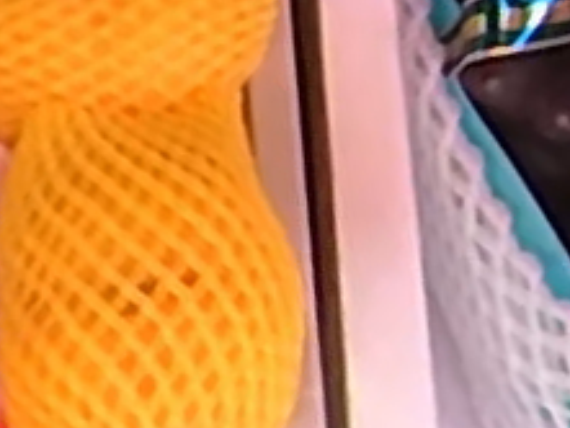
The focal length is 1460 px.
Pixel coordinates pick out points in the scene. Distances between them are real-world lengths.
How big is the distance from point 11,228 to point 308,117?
102 millimetres

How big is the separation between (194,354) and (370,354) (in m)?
0.07

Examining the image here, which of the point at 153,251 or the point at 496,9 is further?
the point at 496,9

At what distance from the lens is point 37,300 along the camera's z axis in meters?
0.38

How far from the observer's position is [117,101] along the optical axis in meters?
0.41

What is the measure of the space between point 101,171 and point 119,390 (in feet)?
0.21

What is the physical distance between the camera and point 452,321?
475 mm

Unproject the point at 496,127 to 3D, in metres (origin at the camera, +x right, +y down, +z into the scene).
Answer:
(0.066, -0.027, 0.460)

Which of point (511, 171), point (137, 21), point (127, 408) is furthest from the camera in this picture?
point (511, 171)

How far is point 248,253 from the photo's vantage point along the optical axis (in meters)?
0.38

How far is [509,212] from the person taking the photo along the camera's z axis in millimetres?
452

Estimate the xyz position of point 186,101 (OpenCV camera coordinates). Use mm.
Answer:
(-29, -33, 423)

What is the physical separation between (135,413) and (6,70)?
0.11 metres

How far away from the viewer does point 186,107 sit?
42.3 cm

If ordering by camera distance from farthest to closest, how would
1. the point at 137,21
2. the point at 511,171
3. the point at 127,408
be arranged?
the point at 511,171
the point at 137,21
the point at 127,408

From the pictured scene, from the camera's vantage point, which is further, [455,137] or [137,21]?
[455,137]

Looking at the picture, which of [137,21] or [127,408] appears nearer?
[127,408]

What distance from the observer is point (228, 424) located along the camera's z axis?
36.9cm

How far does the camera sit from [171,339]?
1.193 ft

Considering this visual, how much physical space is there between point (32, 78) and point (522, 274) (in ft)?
0.51

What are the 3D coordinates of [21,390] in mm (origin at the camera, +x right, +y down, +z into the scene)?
(-68, 46, 376)

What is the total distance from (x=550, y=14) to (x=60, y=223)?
6.69 inches

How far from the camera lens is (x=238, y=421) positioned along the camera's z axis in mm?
370
